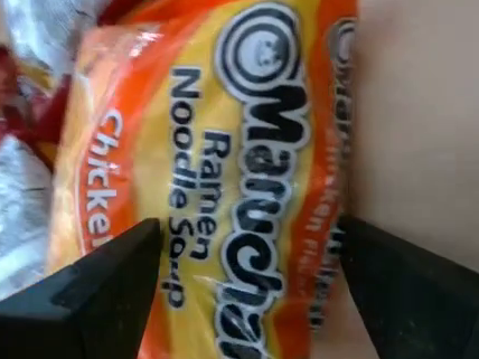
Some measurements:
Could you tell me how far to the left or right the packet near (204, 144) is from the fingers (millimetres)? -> 15 mm to the left
